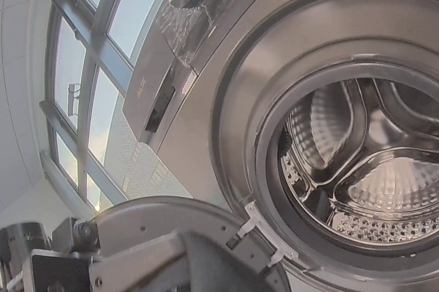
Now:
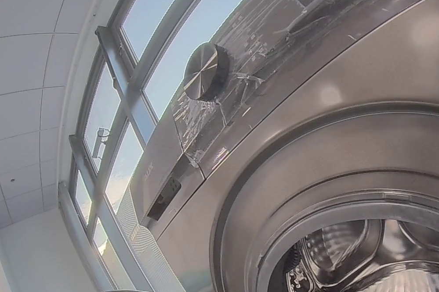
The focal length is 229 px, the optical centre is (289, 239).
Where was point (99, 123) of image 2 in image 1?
[67, 80]
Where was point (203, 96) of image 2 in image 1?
[188, 4]
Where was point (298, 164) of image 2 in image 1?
[279, 44]
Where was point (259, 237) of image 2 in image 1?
[252, 118]
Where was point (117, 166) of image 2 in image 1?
[94, 119]
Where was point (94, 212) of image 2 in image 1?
[81, 170]
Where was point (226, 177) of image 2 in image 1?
[217, 69]
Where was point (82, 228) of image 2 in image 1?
[73, 190]
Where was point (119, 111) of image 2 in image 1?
[87, 60]
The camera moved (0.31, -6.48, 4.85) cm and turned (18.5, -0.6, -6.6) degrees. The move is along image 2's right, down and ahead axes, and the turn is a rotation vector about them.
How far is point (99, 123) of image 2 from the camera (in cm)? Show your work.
In image 1: (67, 80)
Lens distortion: too large to triangulate
Depth ≈ 178.4 cm
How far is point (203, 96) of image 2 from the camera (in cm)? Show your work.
In image 1: (188, 4)
Lens distortion: too large to triangulate
Depth ≈ 19.3 cm
